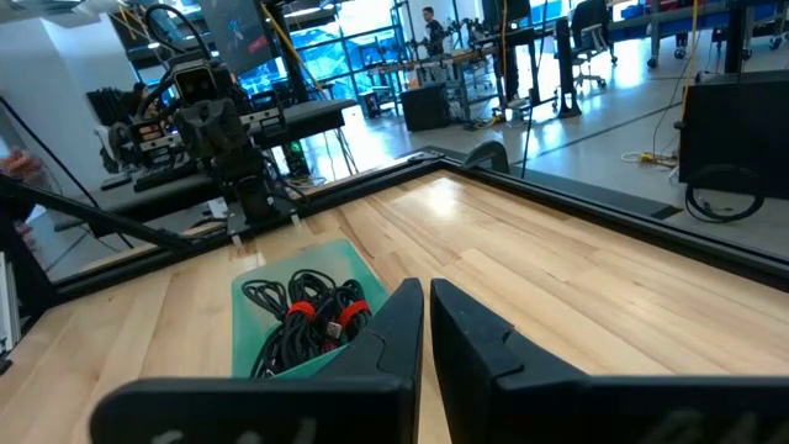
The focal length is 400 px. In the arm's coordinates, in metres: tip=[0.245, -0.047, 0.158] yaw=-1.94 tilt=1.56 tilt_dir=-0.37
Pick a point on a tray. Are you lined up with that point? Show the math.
Tray: at (287, 270)
Spot straight below the gripper: below the picture
Error right in the picture ≈ -0.151 m
Error up in the picture ≈ 0.278 m
Picture right, in the arm's axes = (cos(yaw), sin(yaw)) = (cos(-1.94), sin(-1.94)) = (-0.361, -0.933)
Picture up, in the arm's axes = (-sin(yaw), cos(yaw)) = (0.933, -0.361)
Move = error right × picture right + error up × picture up = -0.151 × (-0.361, -0.933) + 0.278 × (0.933, -0.361) = (0.314, 0.041) m
Goal = tip + move = (0.245, -0.047) + (0.314, 0.041) = (0.559, -0.006) m
Distance to move = √(0.314² + 0.041²) = 0.317 m
Lined up (within 0.02 m)? 0.317 ≥ 0.02, so no
